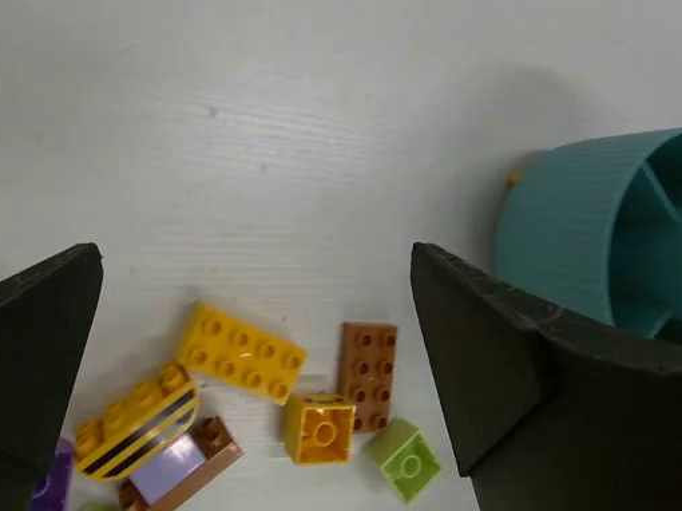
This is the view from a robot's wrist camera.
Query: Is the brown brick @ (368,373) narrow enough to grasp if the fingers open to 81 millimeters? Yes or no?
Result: Yes.
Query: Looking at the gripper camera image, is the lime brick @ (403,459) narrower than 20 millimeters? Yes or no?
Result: No.
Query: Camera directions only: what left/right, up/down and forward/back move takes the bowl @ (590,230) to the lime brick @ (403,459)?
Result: 86 millimeters to the left, 136 millimeters down, 37 millimeters forward.
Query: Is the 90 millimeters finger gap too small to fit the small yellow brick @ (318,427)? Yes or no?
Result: No.
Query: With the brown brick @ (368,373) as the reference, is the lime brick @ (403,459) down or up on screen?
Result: Down.
